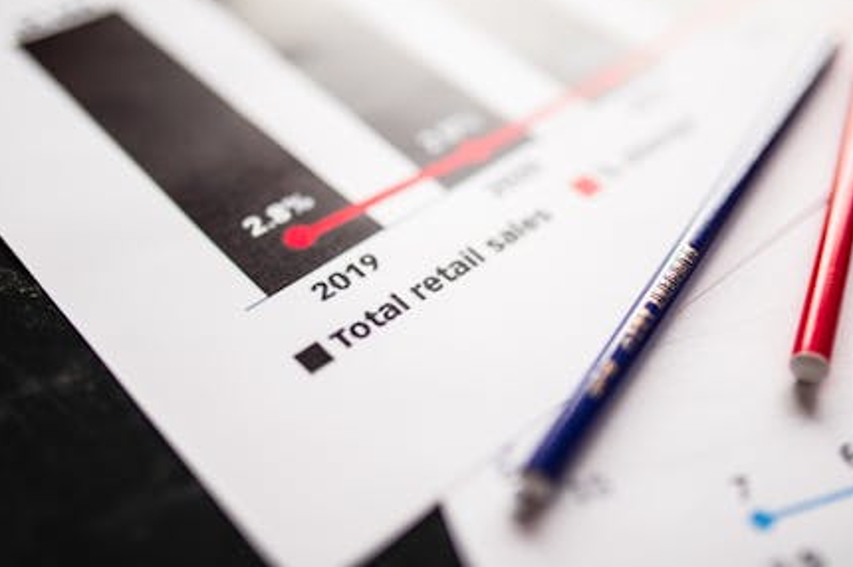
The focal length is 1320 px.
what depth is the red pencil at (850, 173) at
No need to be exact.
about 30 centimetres
distance the red pencil at (850, 173) and the blue pen at (665, 288)
No need to be exact.
about 6 centimetres
